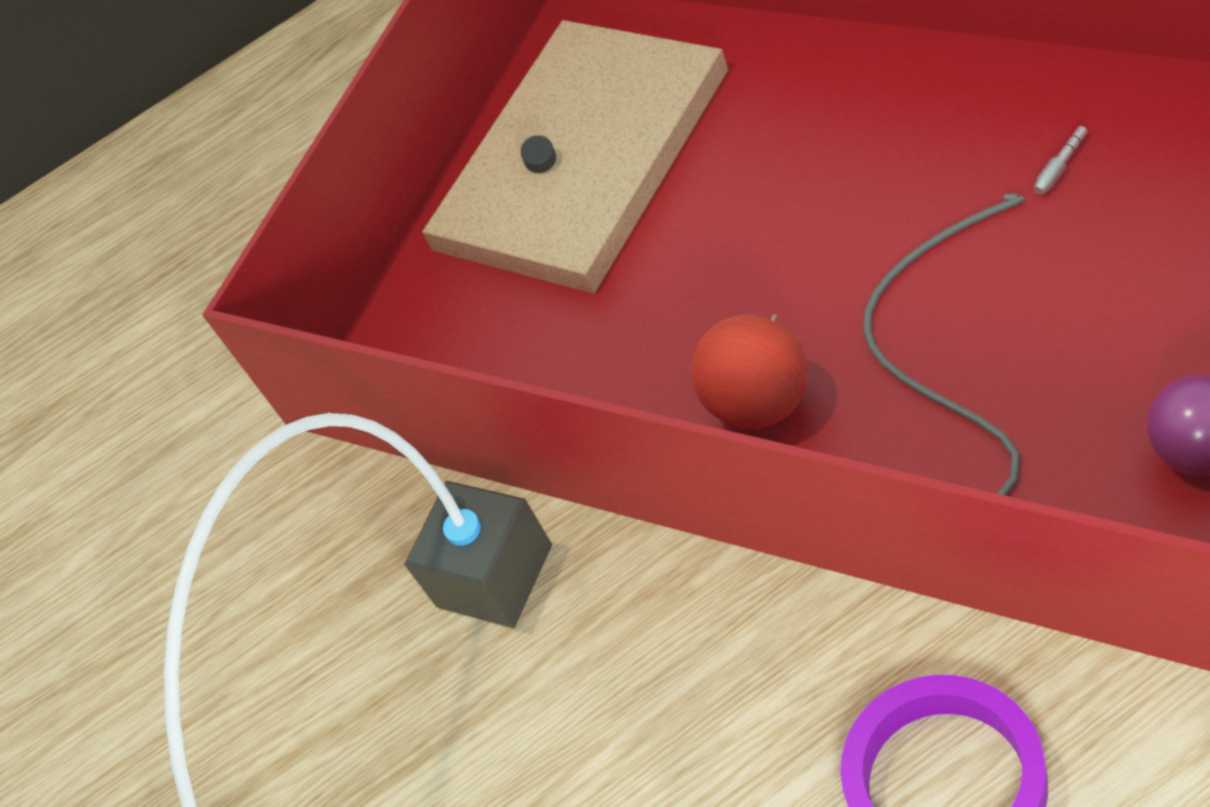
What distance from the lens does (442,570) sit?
927 mm

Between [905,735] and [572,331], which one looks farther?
[572,331]

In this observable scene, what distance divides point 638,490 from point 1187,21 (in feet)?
1.449

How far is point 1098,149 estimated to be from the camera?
3.394ft

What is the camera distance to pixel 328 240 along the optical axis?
1.079 m

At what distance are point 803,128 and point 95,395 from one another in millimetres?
503

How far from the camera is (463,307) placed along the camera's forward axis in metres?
1.101

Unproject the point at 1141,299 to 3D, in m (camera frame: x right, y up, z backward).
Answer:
(0.303, 0.059, -0.967)

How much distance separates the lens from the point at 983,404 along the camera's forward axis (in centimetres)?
95.6

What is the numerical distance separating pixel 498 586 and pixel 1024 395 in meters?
0.310

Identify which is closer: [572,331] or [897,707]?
[897,707]

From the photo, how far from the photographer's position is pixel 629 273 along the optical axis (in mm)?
1080

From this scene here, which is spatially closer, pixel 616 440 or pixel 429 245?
pixel 616 440

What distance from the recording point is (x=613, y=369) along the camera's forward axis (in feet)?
3.412

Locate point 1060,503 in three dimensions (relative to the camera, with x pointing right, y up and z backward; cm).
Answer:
(24.2, -5.3, -91.0)

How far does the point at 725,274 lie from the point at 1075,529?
34.2 cm

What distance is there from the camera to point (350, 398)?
1.006 metres
